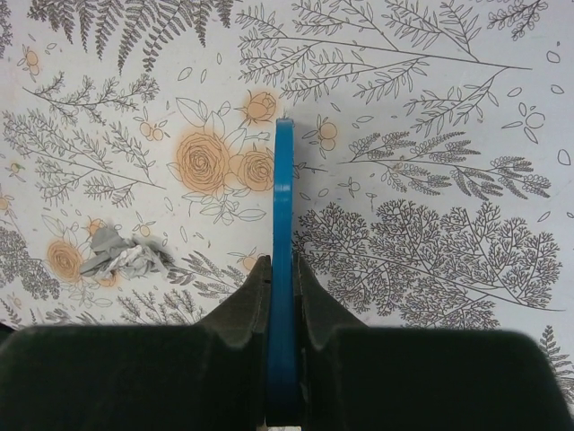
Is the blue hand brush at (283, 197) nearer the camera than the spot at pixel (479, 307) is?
Yes.
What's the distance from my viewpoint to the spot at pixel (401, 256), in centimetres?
21.8 cm.
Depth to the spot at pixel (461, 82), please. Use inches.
7.1 in.
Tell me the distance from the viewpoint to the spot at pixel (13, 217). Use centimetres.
31.2 cm.
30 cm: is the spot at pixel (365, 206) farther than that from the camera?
No.
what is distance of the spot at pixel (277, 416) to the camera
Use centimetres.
10.2 cm.
